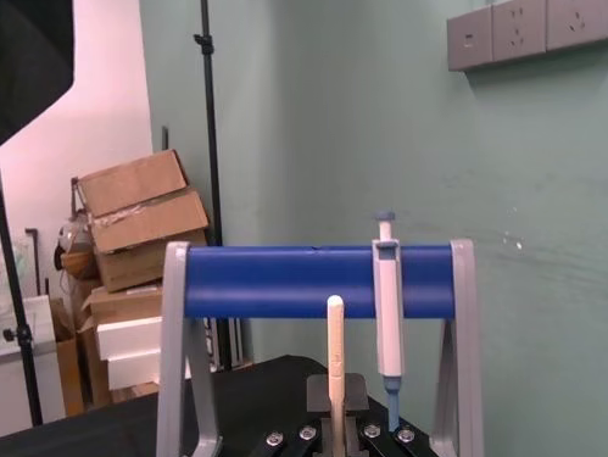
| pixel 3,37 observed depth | 104 cm |
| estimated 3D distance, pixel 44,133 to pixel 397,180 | 199 cm |
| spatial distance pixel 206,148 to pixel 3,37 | 90 cm |
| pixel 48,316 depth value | 128 cm |
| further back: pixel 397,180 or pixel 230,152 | Pixel 230,152 |
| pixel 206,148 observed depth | 189 cm |
